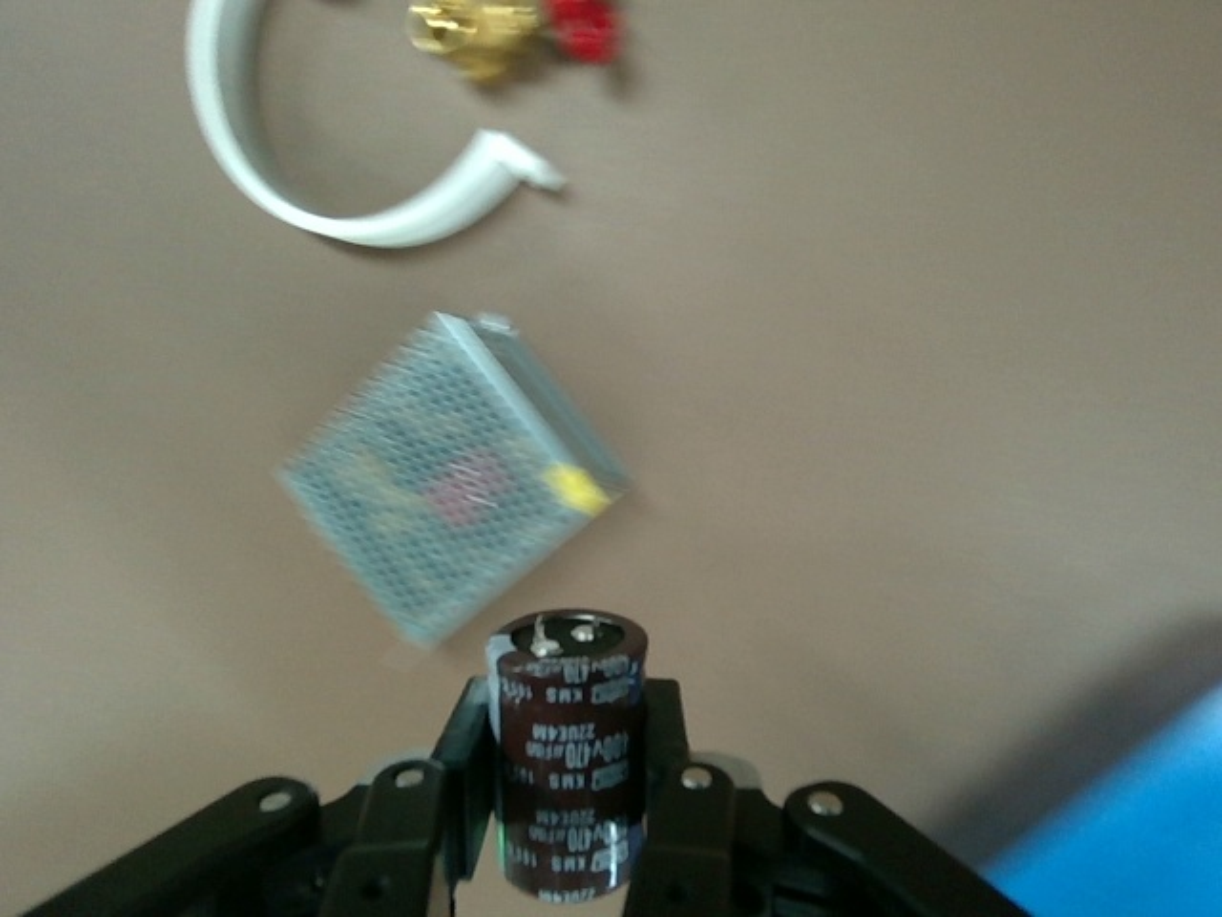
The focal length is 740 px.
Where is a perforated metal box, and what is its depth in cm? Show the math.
Pixel: (461, 467)
Edges: (341, 557), (553, 384)
Apparent size = √((553 - 341)² + (557 - 384)²) = 274 px
Real size ≈ 12.3 cm
Depth = focal length · real size / apparent size = 740 · 12.3 / 274 = 33.2 cm
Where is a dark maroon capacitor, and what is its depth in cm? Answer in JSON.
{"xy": [566, 669], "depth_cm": 12.7}
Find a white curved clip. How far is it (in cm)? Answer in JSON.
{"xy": [226, 134], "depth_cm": 33.2}
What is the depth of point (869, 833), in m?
0.102
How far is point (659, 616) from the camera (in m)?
0.333
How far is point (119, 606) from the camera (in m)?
0.402
